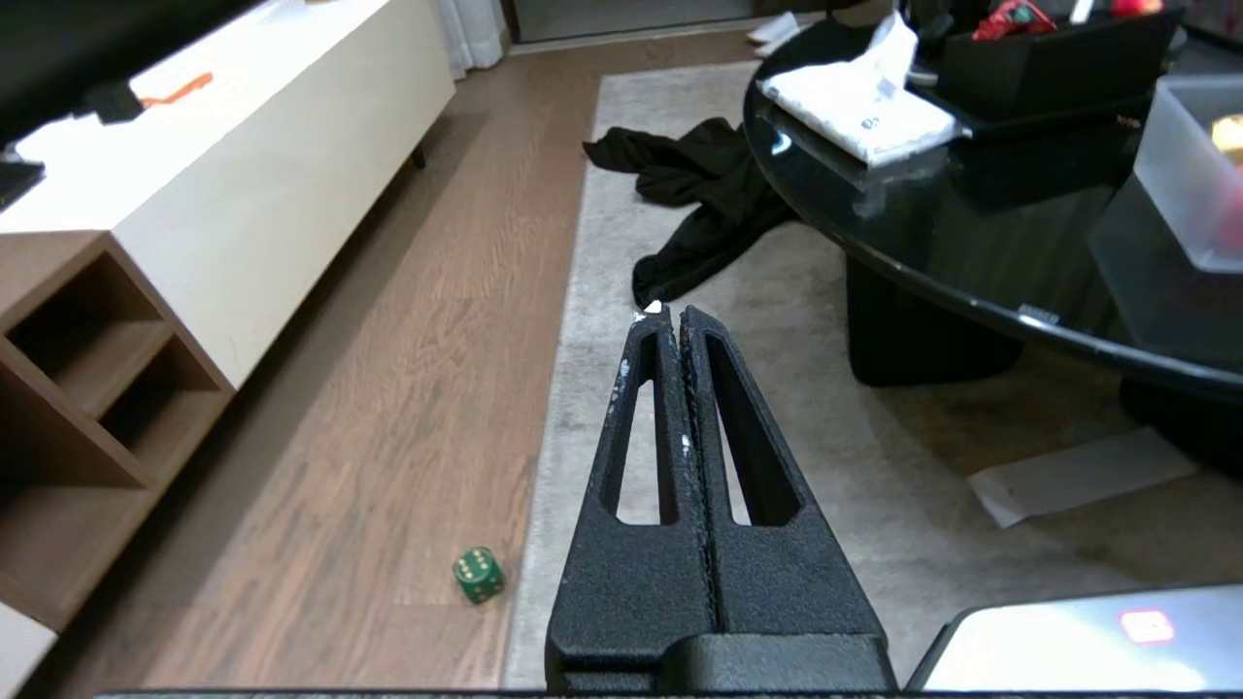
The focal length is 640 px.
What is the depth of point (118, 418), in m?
0.91
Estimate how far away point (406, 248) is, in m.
1.41
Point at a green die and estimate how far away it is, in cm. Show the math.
Pixel: (477, 573)
Edges: (465, 552), (491, 597)
Apparent span = √((491 - 465)² + (597 - 552)²) = 52 px
True span ≈ 6.4 cm
Distance = focal length × true span / apparent span = 640 × 6.4 / 52 = 78.8 cm
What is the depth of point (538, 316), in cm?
117.6
